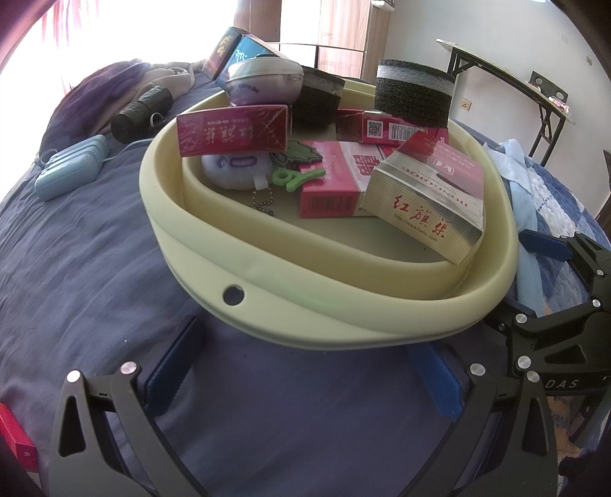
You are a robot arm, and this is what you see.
Query: Depth to point (169, 278), please.
1. 5.6 centimeters
2. 2.9 centimeters
3. 10.8 centimeters
Result: 3
Query: Compute the depth of point (375, 424) in camera coordinates.
1. 5.3 centimeters
2. 11.0 centimeters
3. 3.7 centimeters
4. 7.7 centimeters
Result: 4
Query: please estimate depth for point (336, 337)
1. 13.2 centimeters
2. 6.2 centimeters
3. 2.9 centimeters
Result: 2
Query: How far away does point (307, 287) sit from the point where this was shot?
1. 4.5 centimeters
2. 6.3 centimeters
Result: 2
